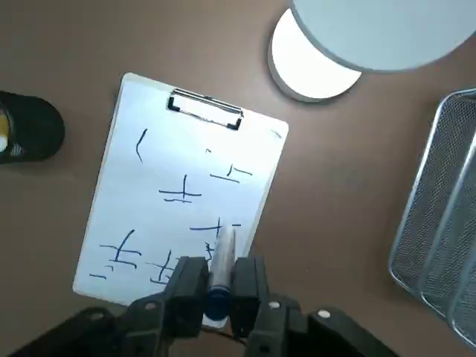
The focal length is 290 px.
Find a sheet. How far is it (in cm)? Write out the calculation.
Pixel: (187, 209)
Edge pixels: (96, 181), (258, 221)
Apparent span = sqrt((258 - 96)^2 + (221 - 181)^2) = 167 px
Real span: about 22.3 cm
Depth = focal length * real span / apparent span = 290 * 22.3 / 167 = 38.7 cm
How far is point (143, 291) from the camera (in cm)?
40.5
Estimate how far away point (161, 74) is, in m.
0.365
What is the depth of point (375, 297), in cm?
42.8
